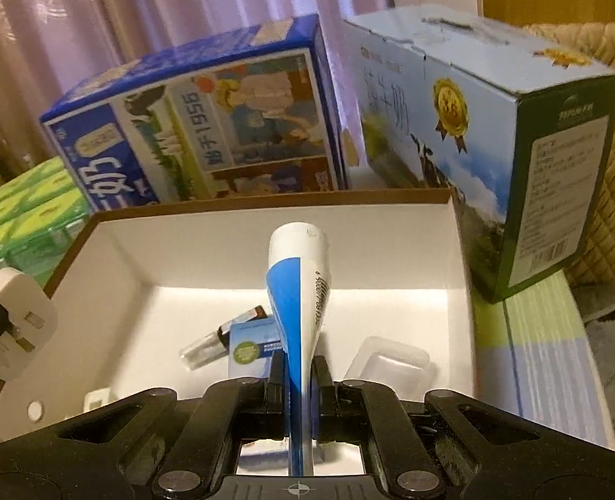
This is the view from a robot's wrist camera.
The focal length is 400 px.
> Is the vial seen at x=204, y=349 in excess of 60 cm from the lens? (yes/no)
No.
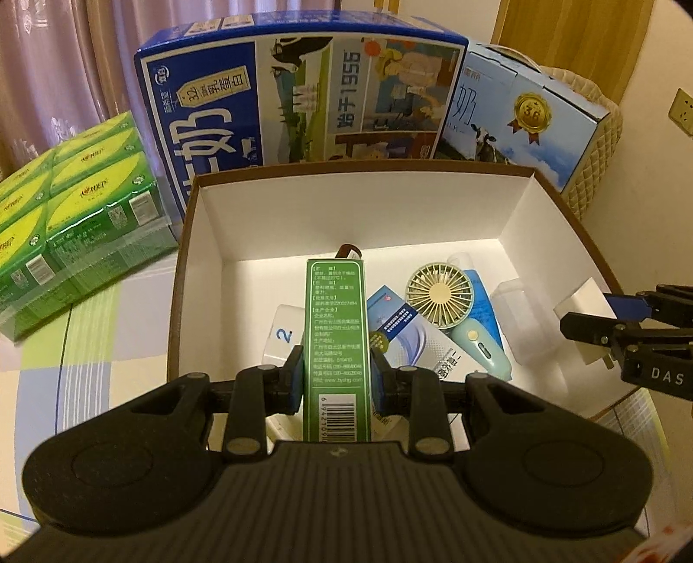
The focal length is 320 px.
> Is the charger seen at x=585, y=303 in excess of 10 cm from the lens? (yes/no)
Yes.
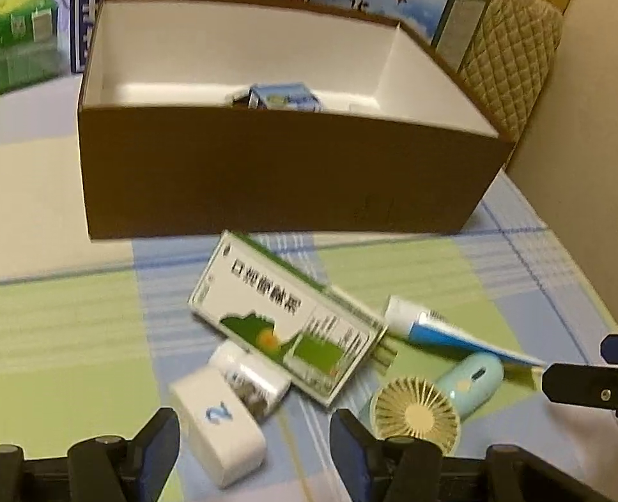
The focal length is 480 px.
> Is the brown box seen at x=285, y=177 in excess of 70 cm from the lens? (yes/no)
No.
